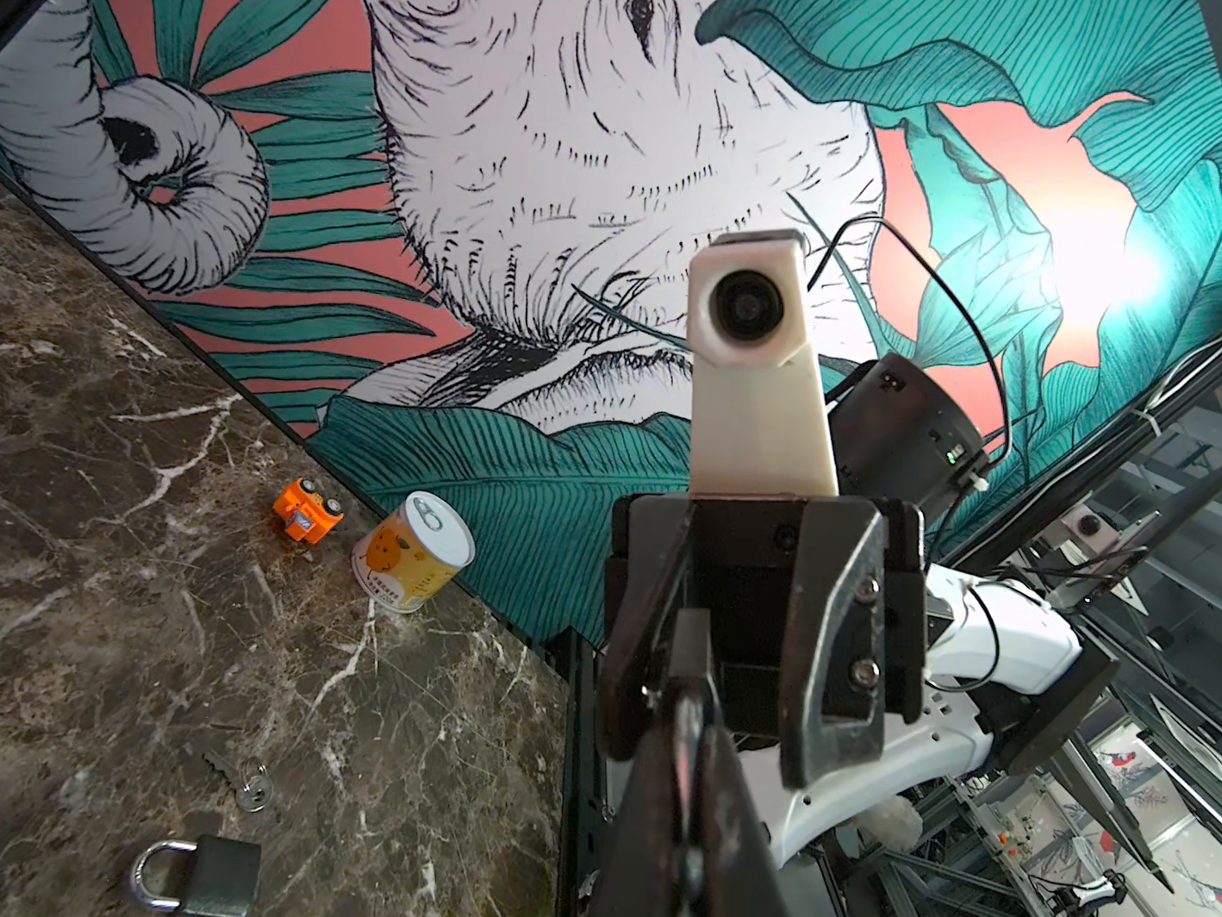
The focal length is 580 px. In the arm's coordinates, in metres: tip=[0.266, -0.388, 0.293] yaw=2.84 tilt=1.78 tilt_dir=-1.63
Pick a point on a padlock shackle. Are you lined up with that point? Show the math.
Padlock shackle: pixel (151, 901)
Where the gripper would land if it went straight down: below the picture
Error right in the picture ≈ -0.034 m
Error up in the picture ≈ 0.134 m
Picture right, in the arm's axes = (cos(yaw), sin(yaw)) = (cos(2.84), sin(2.84)) = (-0.955, 0.297)
Picture up, in the arm's axes = (-sin(yaw), cos(yaw)) = (-0.297, -0.955)
Move = error right × picture right + error up × picture up = -0.034 × (-0.955, 0.297) + 0.134 × (-0.297, -0.955) = (-0.007, -0.138) m
New position = tip + move = (0.266, -0.388) + (-0.007, -0.138) = (0.259, -0.526) m
Distance to move = √((-0.007)² + (-0.138)²) = 0.138 m
Lined up (within 0.02 m)? 0.138 ≥ 0.02, so no
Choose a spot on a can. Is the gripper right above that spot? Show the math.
Can: pixel (415, 549)
Where the gripper would land if it went straight down: below the picture
Error right in the picture ≈ -0.074 m
Error up in the picture ≈ 0.369 m
Picture right, in the arm's axes = (cos(yaw), sin(yaw)) = (cos(2.84), sin(2.84)) = (-0.955, 0.297)
Picture up, in the arm's axes = (-sin(yaw), cos(yaw)) = (-0.297, -0.955)
Move = error right × picture right + error up × picture up = -0.074 × (-0.955, 0.297) + 0.369 × (-0.297, -0.955) = (-0.039, -0.374) m
New position = tip + move = (0.266, -0.388) + (-0.039, -0.374) = (0.227, -0.762) m
Distance to move = √((-0.039)² + (-0.374)²) = 0.376 m
Lined up (within 0.02 m)? 0.376 ≥ 0.02, so no
